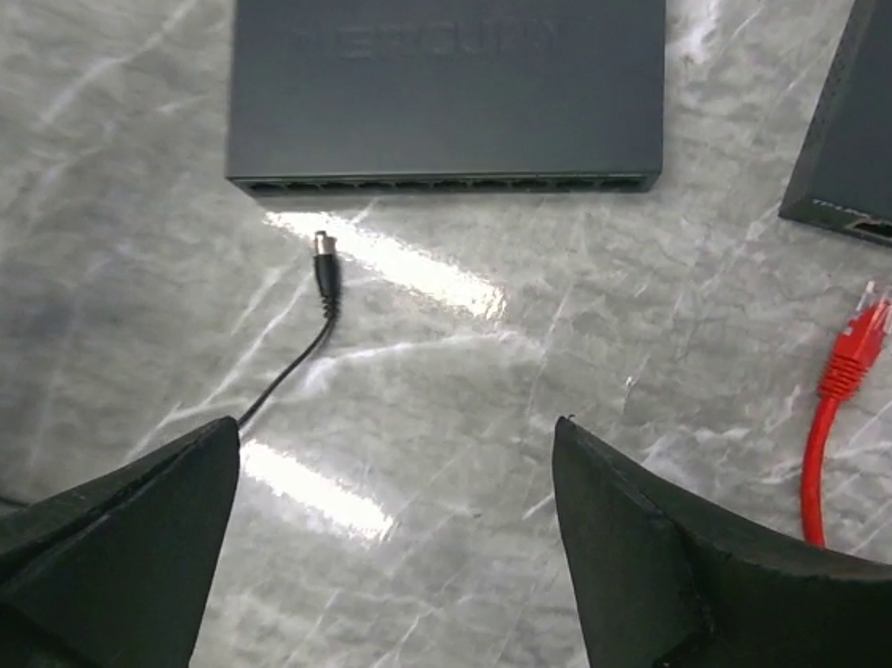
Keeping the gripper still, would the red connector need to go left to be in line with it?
Yep
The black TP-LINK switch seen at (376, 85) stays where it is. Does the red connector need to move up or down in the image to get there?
up
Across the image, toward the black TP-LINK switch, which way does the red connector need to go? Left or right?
left
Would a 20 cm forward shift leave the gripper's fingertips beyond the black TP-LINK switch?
Yep
